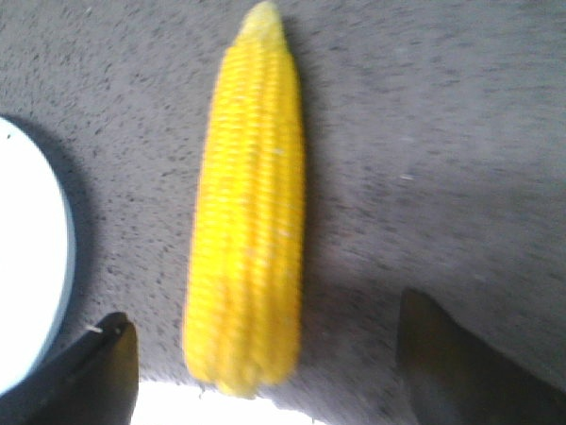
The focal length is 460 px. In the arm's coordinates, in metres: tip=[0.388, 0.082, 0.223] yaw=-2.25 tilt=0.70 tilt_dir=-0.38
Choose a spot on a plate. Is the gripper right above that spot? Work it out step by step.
Plate: at (5, 265)
Spot straight below the gripper: (327, 350)
Gap right in the picture ~ -0.172 m
Gap up in the picture ~ 0.049 m
Picture right, in the arm's axes = (cos(yaw), sin(yaw)) = (cos(-2.25), sin(-2.25)) = (-0.628, -0.778)
Picture up, in the arm's axes = (-sin(yaw), cos(yaw)) = (0.778, -0.628)
Move = gap right * picture right + gap up * picture up = -0.172 * (-0.628, -0.778) + 0.049 * (0.778, -0.628) = (0.146, 0.103) m
New position = tip + move = (0.388, 0.082) + (0.146, 0.103) = (0.534, 0.185) m
Length of the move = sqrt(0.146**2 + 0.103**2) = 0.179 m
Lined up (within 0.02 m)? 0.179 >= 0.02, so no
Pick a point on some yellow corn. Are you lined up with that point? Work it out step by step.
Yellow corn: at (246, 202)
Spot straight below the gripper: (327, 350)
Gap right in the picture ~ -0.023 m
Gap up in the picture ~ 0.057 m
Picture right, in the arm's axes = (cos(yaw), sin(yaw)) = (cos(-2.25), sin(-2.25)) = (-0.628, -0.778)
Picture up, in the arm's axes = (-sin(yaw), cos(yaw)) = (0.778, -0.628)
Move = gap right * picture right + gap up * picture up = -0.023 * (-0.628, -0.778) + 0.057 * (0.778, -0.628) = (0.059, -0.018) m
New position = tip + move = (0.388, 0.082) + (0.059, -0.018) = (0.447, 0.064) m
Length of the move = sqrt(0.059**2 + (-0.018)**2) = 0.062 m
Lined up (within 0.02 m)? 0.062 >= 0.02, so no
